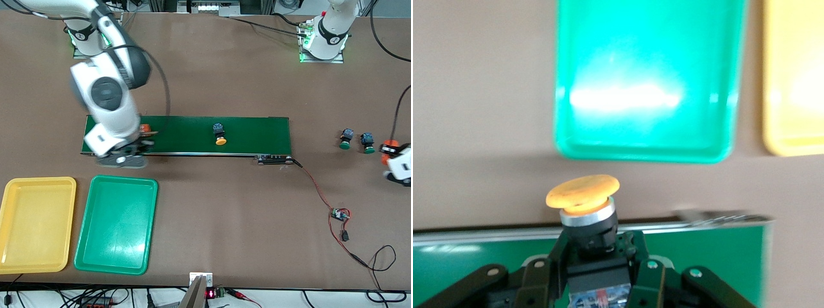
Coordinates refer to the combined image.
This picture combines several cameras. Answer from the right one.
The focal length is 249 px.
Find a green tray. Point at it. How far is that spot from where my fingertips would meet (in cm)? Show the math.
Where the fingertips would meet: at (604, 245), depth ≈ 16.4 cm
Green tray: at (644, 83), depth ≈ 36.0 cm
Ahead = object depth − fingertip depth = 36.0 − 16.4 = 19.6 cm
Right of the fingertips ≈ 4.6 cm
Down from the fingertips ≈ -16.3 cm
Distance = √(ahead² + right² + down²) = √(19.6² + 4.6² + (-16.3)²) = 25.9 cm
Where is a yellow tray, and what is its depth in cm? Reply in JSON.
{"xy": [795, 83], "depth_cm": 38.0}
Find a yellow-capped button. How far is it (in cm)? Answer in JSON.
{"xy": [583, 192], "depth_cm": 13.5}
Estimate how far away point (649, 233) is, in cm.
31.4
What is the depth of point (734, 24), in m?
0.345
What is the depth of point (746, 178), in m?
0.393
